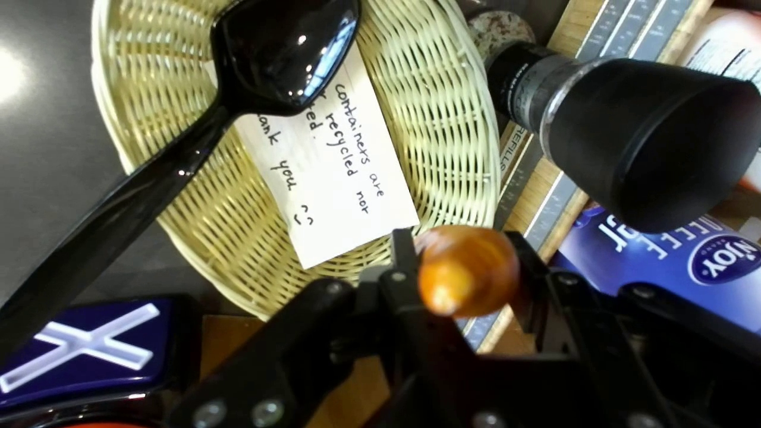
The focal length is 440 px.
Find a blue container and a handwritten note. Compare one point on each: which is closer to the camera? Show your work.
Blue container: at (672, 256), depth ≈ 20.1 cm
Handwritten note: at (356, 179), depth ≈ 26.7 cm
Comparison: 20.1 < 26.7
Closer to the camera: blue container
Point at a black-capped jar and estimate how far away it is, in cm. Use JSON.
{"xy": [630, 131], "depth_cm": 14.5}
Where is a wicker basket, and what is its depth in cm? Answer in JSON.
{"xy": [443, 125], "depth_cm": 24.2}
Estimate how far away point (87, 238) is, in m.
0.178
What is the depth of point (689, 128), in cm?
14.5
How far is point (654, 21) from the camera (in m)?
0.202
